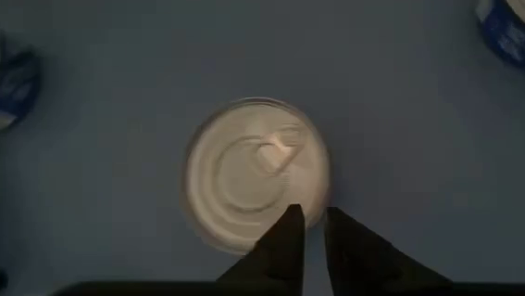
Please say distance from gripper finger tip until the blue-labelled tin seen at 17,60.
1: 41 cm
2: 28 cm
2
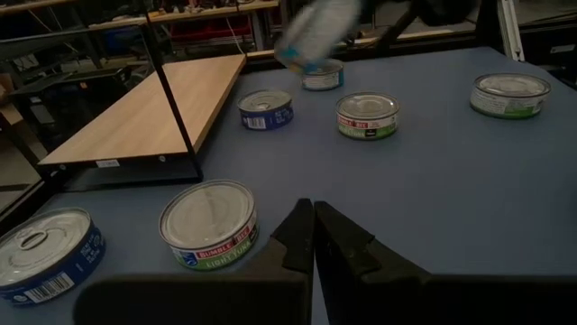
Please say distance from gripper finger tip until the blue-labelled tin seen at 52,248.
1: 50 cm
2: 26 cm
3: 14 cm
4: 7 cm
2
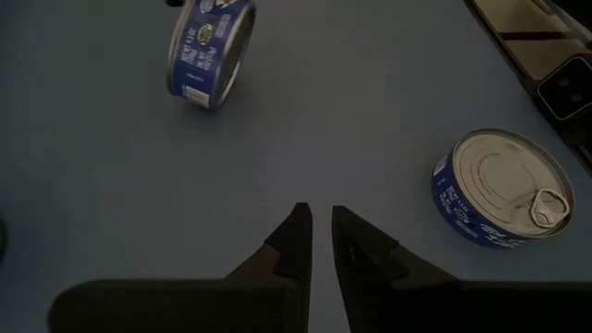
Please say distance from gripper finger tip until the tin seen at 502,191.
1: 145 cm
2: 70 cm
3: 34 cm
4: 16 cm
4
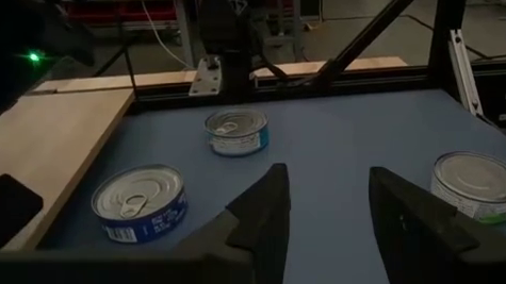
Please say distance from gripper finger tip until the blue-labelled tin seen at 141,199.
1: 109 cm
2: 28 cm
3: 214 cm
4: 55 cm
2
